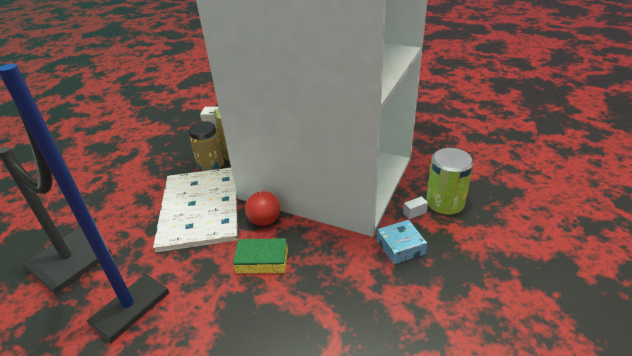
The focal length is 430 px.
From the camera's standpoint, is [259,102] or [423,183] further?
[423,183]

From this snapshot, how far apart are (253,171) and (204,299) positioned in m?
0.254

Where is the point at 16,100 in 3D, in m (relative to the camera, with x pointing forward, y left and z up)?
(0.451, 0.316, 0.081)

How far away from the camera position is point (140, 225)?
0.840m

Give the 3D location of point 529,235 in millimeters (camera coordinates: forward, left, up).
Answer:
(768, -384, -103)

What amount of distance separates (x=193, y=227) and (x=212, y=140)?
0.208m

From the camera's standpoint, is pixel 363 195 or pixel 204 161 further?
pixel 204 161

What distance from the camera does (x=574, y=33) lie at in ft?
5.050

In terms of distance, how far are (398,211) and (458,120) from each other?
0.396 m

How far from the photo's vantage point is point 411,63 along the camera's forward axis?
0.760 meters

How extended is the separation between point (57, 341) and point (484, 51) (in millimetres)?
1427

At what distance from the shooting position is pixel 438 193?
31.35 inches

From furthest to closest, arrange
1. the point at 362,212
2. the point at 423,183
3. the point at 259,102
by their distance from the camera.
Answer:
1. the point at 423,183
2. the point at 362,212
3. the point at 259,102

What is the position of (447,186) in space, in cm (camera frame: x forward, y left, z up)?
(77.6, -23.9, -1.5)

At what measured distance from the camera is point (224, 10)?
2.103 ft

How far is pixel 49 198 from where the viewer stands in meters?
0.922

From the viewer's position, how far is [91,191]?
36.89 inches

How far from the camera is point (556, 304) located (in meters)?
0.652

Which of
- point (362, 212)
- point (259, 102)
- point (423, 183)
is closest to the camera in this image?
point (259, 102)

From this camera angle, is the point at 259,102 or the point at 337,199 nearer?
the point at 259,102

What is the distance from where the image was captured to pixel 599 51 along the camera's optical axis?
55.26 inches

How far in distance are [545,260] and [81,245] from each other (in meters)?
0.820

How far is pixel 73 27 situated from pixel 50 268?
1540 millimetres
